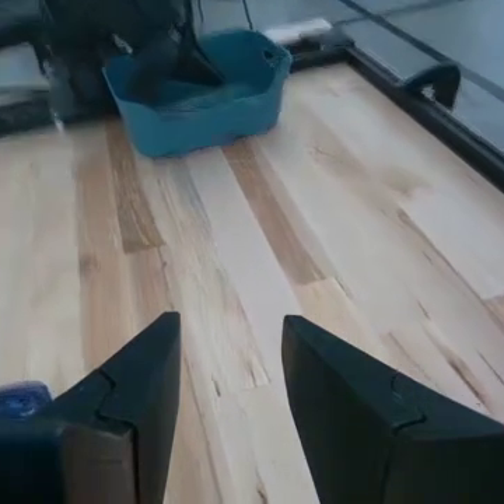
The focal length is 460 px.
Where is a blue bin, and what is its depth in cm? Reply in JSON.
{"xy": [206, 118], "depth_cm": 50.2}
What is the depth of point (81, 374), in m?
0.338
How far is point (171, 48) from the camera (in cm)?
47.5
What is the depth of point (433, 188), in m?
0.436
